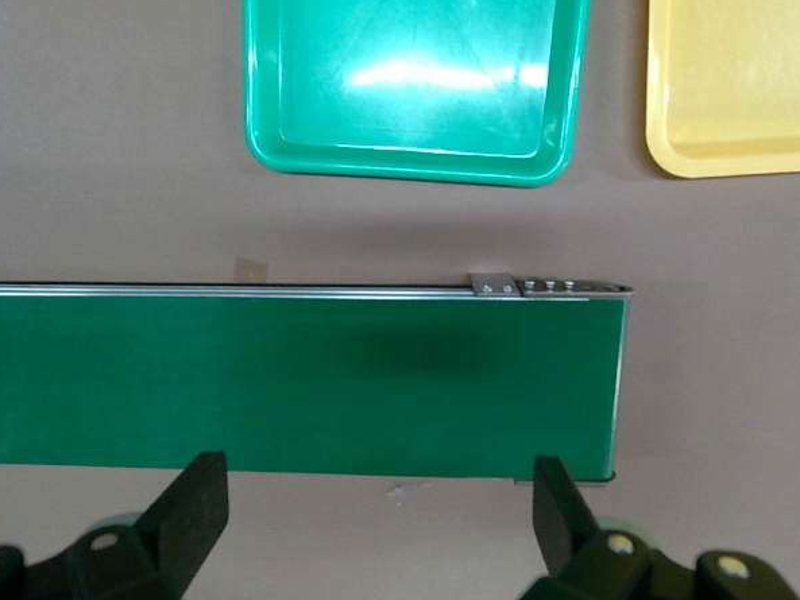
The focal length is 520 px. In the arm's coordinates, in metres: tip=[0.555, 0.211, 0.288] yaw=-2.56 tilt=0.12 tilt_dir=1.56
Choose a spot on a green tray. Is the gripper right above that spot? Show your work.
Green tray: pixel (426, 66)
Spot straight below the gripper: (422, 293)
Error right in the picture ≈ 0.001 m
Error up in the picture ≈ 0.168 m
Picture right, in the arm's axes = (cos(yaw), sin(yaw)) = (cos(-2.56), sin(-2.56)) = (-0.836, -0.549)
Picture up, in the arm's axes = (-sin(yaw), cos(yaw)) = (0.549, -0.836)
Move = error right · picture right + error up · picture up = 0.001 · (-0.836, -0.549) + 0.168 · (0.549, -0.836) = (0.091, -0.141) m
Target = tip + move = (0.555, 0.211) + (0.091, -0.141) = (0.646, 0.070) m
Length of the move = √(0.091² + (-0.141)²) = 0.168 m
Lined up (within 0.02 m)? 0.168 ≥ 0.02, so no
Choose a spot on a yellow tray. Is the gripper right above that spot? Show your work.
Yellow tray: pixel (748, 46)
Spot straight below the gripper: (422, 293)
Error right in the picture ≈ 0.244 m
Error up in the picture ≈ 0.178 m
Picture right, in the arm's axes = (cos(yaw), sin(yaw)) = (cos(-2.56), sin(-2.56)) = (-0.836, -0.549)
Picture up, in the arm's axes = (-sin(yaw), cos(yaw)) = (0.549, -0.836)
Move = error right · picture right + error up · picture up = 0.244 · (-0.836, -0.549) + 0.178 · (0.549, -0.836) = (-0.106, -0.283) m
Target = tip + move = (0.555, 0.211) + (-0.106, -0.283) = (0.449, -0.072) m
Length of the move = √((-0.106)² + (-0.283)²) = 0.302 m
Lined up (within 0.02 m)? 0.302 ≥ 0.02, so no
